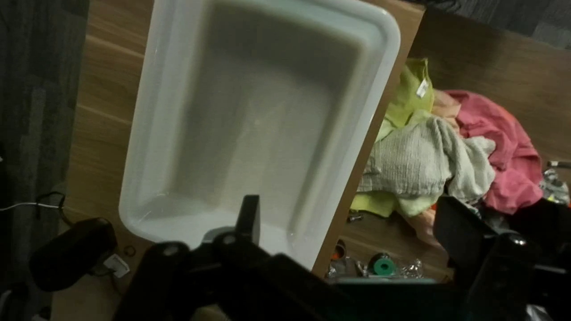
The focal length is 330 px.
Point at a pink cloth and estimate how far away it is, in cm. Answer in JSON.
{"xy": [503, 146], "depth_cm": 66.8}
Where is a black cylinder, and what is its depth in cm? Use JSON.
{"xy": [73, 256], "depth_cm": 74.3}
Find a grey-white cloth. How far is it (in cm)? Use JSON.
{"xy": [410, 161], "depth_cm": 65.2}
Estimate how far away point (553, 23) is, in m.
1.312
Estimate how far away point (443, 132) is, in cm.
65.0
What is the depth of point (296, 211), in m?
0.469
